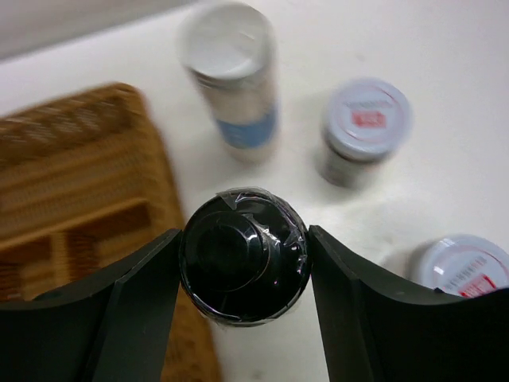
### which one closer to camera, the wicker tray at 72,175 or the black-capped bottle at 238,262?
the black-capped bottle

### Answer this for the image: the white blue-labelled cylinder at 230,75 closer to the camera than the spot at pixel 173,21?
yes

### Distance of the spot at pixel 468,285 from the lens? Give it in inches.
Somewhere near 7.4 inches.

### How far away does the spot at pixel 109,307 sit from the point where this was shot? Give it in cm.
Depth: 7.4 centimetres.

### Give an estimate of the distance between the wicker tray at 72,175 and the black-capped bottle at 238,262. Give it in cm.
Just about 30.2 centimetres.

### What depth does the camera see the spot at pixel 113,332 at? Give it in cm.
About 7.5 centimetres from the camera.

